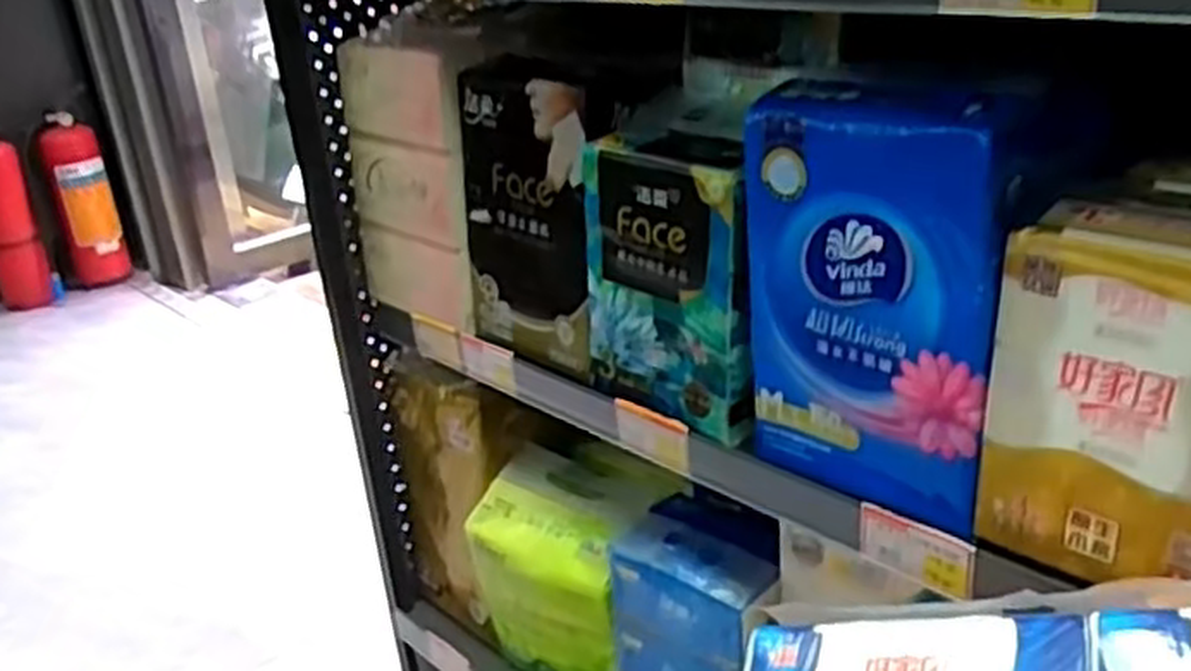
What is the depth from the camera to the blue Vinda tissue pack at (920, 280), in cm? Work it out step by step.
Opposite edges: (946, 82), (949, 533)
True size across the line of sight ≈ 27.6 cm
Size in the image = √((949 − 946)² + (533 − 82)²) = 451 px
Focal length ≈ 1040 px
Depth = focal length × true size / size in the image = 1040 × 27.6 / 451 = 63.6 cm
